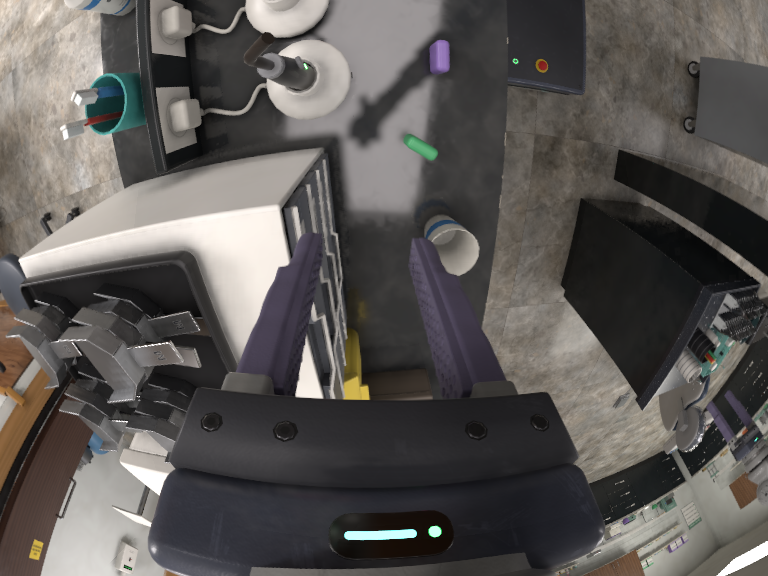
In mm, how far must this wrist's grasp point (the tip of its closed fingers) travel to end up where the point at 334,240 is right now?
251

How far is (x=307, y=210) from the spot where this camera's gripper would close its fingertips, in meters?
0.093

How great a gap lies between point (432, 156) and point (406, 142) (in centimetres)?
3.5

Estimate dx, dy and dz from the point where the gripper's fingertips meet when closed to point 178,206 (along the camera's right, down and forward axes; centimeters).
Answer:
(-14.8, -4.2, 3.9)

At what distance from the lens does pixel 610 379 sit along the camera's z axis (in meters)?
2.161

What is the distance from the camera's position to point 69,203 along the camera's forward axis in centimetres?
109.6

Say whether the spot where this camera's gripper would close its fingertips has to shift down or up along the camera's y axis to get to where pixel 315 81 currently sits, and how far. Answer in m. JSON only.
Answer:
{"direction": "up", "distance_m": 0.189}

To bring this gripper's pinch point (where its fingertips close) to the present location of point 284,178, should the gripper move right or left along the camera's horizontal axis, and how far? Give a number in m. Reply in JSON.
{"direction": "left", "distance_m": 0.071}

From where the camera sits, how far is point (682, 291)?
0.732 m

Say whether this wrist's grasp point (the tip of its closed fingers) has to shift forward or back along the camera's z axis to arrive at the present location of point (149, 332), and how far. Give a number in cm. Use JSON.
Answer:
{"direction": "forward", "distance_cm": 2.5}

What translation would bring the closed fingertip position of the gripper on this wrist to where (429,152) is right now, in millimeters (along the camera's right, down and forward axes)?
(62, -138, 183)

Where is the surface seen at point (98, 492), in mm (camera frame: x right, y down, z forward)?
(-2846, 2038, 1815)

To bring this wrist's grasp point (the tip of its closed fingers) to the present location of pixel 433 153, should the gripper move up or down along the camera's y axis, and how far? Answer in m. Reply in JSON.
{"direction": "up", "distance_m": 0.137}

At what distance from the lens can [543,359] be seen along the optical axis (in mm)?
1903

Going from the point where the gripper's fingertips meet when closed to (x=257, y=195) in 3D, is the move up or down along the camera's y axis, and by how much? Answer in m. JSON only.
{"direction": "up", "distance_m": 0.043}

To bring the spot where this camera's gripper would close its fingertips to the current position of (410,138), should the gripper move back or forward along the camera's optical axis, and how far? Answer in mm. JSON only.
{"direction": "forward", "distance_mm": 176}

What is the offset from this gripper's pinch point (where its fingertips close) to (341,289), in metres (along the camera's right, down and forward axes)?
(-0.052, 0.022, 0.293)

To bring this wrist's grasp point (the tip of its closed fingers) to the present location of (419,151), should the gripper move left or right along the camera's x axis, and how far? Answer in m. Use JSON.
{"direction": "right", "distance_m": 0.050}
